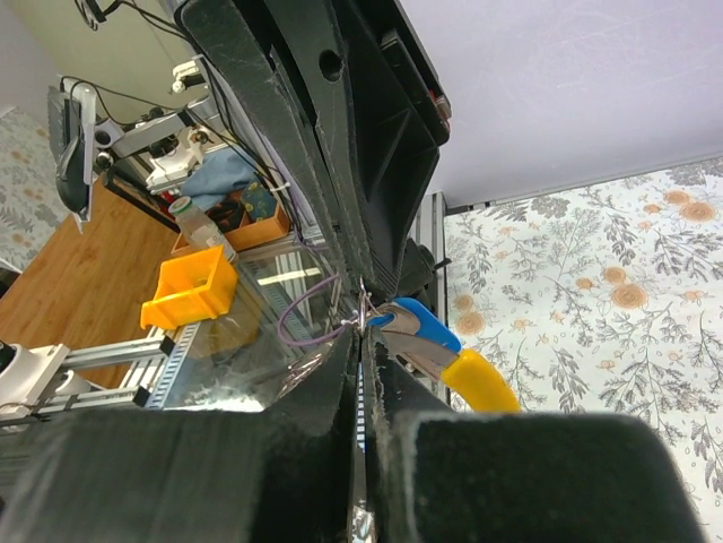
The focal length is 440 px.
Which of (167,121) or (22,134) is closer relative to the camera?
(167,121)

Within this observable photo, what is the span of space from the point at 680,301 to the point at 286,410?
1.969 feet

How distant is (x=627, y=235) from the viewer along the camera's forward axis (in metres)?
0.626

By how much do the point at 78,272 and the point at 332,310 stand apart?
172.7cm

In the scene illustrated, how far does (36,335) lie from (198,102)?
1.464 meters

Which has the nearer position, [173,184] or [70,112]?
[70,112]

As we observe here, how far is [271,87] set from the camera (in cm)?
15.6

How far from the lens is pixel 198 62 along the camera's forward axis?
0.694m

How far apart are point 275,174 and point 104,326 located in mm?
1546

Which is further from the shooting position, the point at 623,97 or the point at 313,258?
the point at 313,258

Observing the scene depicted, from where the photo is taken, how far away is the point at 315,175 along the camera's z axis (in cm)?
15.5

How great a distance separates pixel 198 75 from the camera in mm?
1744

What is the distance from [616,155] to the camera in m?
0.756

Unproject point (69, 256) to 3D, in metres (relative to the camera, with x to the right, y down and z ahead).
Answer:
(-1.316, -0.091, 1.946)

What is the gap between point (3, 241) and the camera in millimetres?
1763

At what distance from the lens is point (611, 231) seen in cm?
64.2

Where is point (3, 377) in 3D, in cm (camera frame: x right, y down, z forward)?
(-64.4, 17.9, 77.8)

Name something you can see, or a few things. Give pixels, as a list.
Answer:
- thin silvery keyring (363, 307)
